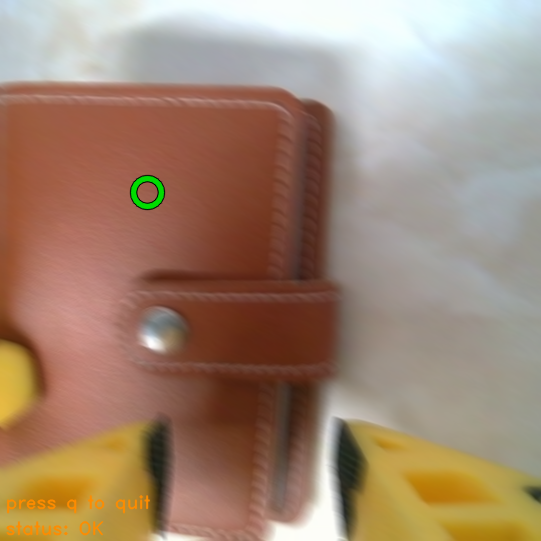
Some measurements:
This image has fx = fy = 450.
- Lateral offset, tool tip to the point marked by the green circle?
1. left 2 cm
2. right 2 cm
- 1
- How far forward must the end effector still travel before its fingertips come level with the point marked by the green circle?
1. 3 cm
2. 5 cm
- 1
